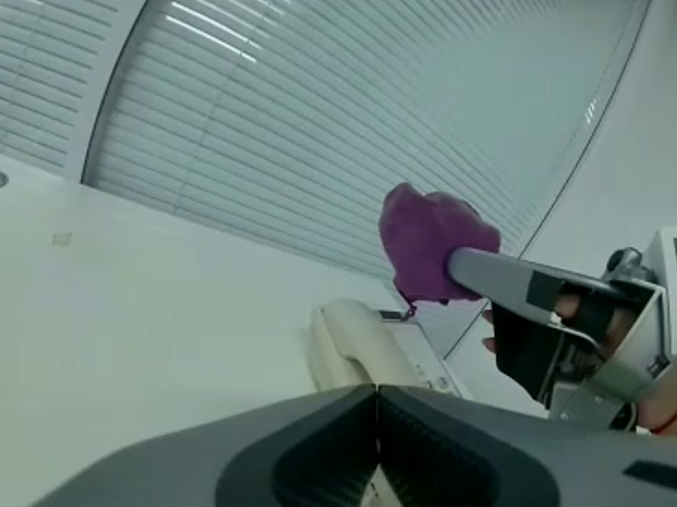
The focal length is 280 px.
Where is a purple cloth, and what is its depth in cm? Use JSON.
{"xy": [421, 229], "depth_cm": 19.3}
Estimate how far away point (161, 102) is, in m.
0.329
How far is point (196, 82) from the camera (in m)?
0.340
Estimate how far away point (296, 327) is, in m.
0.332
